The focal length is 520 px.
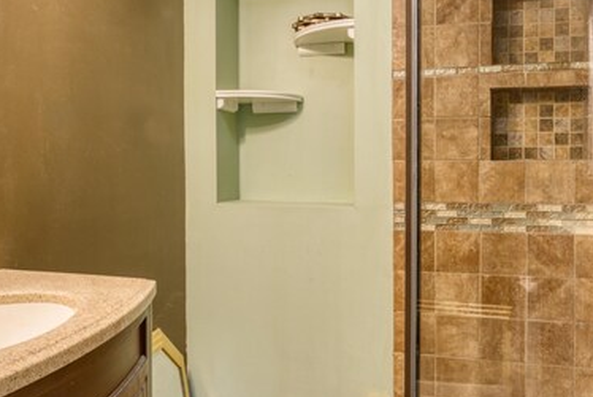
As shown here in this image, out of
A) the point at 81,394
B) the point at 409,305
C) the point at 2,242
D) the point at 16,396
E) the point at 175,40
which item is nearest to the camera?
the point at 16,396

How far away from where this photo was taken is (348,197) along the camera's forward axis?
2.30 m

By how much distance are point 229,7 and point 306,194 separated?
3.00ft

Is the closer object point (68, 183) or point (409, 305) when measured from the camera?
point (68, 183)

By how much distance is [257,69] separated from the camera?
236 cm

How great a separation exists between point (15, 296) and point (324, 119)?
5.06 feet

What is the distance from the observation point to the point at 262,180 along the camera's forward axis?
7.89 ft

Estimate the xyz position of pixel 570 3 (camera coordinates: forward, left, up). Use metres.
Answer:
(1.80, -0.94, 0.68)

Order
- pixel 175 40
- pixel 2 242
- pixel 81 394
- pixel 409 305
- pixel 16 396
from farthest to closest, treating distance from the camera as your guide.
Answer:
pixel 175 40 > pixel 409 305 > pixel 2 242 > pixel 81 394 > pixel 16 396

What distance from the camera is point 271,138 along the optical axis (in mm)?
2376

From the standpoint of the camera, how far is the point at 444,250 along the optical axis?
1949 mm

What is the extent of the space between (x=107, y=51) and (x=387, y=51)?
1040 millimetres

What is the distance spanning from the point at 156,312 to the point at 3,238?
33.2 inches

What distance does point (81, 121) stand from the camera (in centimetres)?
151

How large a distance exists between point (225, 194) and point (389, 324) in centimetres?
87

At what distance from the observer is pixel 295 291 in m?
2.14

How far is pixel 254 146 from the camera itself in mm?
2403

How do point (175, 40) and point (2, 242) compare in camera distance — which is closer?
point (2, 242)

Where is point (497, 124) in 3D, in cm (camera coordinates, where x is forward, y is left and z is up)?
(191, -73, 27)

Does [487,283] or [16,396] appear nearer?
[16,396]

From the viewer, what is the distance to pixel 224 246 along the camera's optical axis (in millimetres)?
2192

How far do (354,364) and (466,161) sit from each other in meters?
0.91

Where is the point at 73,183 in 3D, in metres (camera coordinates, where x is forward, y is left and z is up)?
(1.49, 0.66, 0.05)
